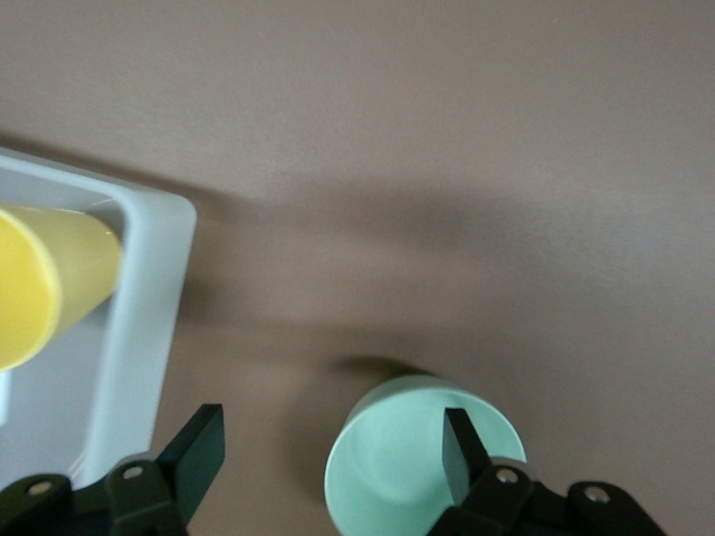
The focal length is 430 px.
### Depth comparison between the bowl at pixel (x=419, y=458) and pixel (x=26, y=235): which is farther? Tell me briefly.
The bowl at pixel (x=419, y=458) is the more distant one.

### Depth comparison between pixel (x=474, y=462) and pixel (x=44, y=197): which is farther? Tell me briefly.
Pixel (x=44, y=197) is the more distant one.

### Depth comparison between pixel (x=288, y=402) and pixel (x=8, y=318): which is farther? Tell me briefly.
Pixel (x=288, y=402) is the more distant one.

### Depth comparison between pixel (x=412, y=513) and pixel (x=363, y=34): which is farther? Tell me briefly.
Pixel (x=412, y=513) is the more distant one.

